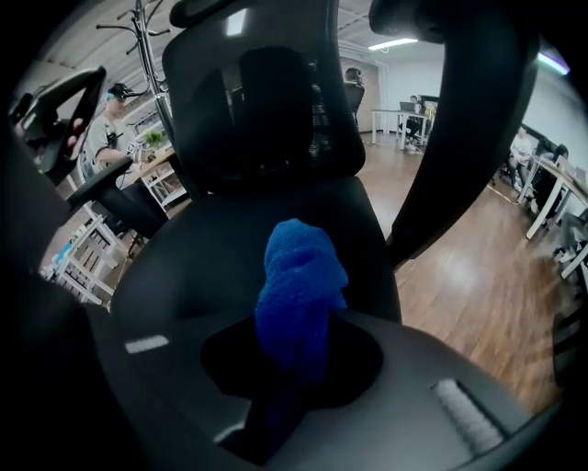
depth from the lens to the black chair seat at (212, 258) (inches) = 7.6
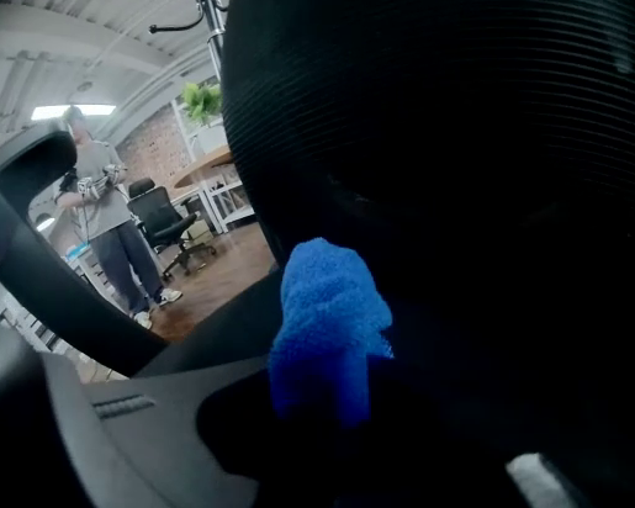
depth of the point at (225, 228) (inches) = 98.9
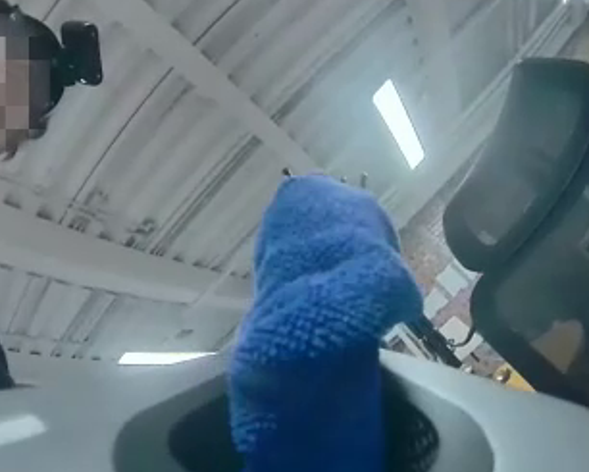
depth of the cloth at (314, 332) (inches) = 2.7
